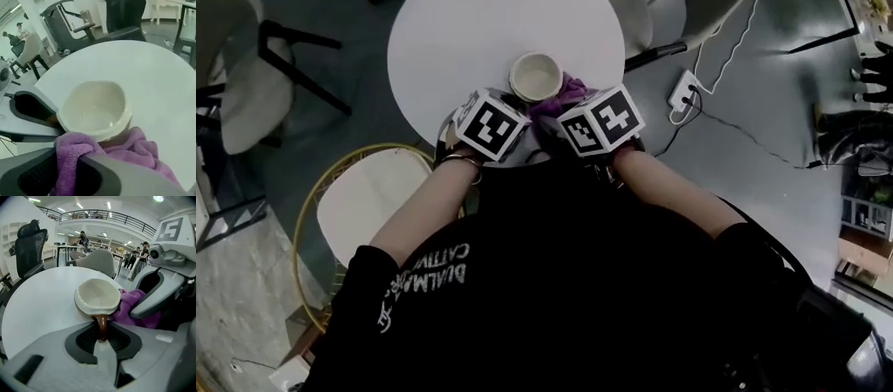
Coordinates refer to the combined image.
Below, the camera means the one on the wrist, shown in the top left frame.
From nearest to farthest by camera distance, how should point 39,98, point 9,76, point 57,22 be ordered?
point 9,76 → point 39,98 → point 57,22

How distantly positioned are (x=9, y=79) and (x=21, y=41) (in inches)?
123.44

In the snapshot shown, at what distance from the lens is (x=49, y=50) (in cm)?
235.3

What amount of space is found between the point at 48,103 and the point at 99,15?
3234 millimetres

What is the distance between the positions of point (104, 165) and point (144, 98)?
171mm

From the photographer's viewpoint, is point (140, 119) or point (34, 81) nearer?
point (140, 119)

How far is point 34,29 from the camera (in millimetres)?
1911

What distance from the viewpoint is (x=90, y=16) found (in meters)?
2.366

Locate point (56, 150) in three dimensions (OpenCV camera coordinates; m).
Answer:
(-0.038, 0.053, 0.083)

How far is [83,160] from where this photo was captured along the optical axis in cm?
7.6

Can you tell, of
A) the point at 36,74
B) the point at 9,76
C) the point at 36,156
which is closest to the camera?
the point at 36,156

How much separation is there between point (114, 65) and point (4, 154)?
634 mm

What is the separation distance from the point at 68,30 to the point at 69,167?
2280 mm

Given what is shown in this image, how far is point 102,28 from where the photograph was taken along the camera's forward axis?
2486 mm

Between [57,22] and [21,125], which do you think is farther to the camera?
[57,22]

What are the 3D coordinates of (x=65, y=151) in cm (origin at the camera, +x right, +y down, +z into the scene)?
(-2.8, 5.1, 8.1)

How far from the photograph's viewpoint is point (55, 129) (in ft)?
0.391

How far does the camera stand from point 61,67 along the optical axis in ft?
1.148

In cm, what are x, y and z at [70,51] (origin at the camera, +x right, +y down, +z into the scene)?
(-58.7, -110.9, 210.2)

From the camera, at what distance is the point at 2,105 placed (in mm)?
73

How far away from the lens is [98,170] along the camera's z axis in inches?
2.51

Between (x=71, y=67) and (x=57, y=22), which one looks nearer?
(x=71, y=67)

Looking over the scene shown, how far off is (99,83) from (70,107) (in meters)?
0.053
